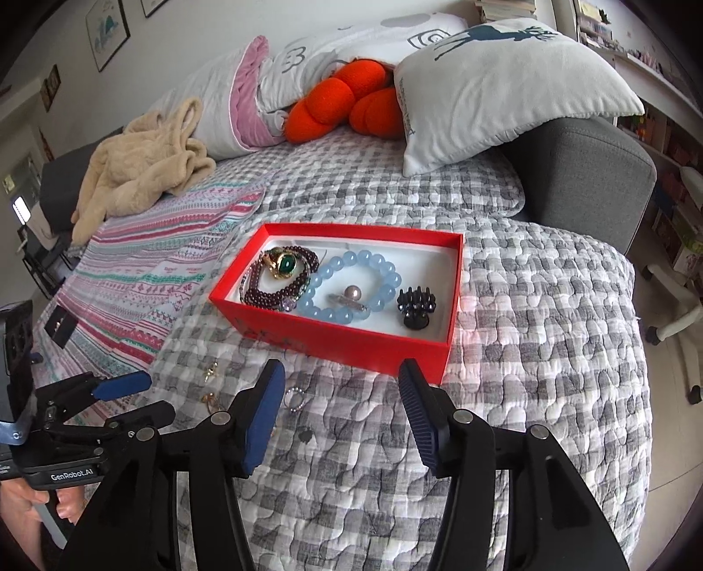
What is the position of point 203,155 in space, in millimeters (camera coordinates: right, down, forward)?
(-454, -459, 702)

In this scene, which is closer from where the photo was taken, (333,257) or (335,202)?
(333,257)

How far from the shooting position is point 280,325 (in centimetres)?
18.2

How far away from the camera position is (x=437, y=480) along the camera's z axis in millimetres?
130

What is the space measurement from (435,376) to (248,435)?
12.8cm

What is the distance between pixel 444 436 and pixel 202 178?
0.91 m

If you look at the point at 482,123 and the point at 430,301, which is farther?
the point at 482,123

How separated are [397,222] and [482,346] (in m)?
0.17

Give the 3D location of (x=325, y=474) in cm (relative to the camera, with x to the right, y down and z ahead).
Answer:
(-1.2, 11.5, 14.7)

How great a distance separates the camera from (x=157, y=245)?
1.775ft

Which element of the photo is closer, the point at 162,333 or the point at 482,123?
the point at 482,123

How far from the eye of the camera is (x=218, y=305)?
0.20m

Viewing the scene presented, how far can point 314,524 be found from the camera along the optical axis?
0.12 meters

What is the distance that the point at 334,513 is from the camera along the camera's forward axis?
0.13 m

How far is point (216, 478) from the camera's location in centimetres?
5.0

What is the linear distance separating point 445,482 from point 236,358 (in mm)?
192

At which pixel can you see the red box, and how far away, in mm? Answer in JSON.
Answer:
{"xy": [351, 342], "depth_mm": 164}

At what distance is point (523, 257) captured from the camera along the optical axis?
0.22 m
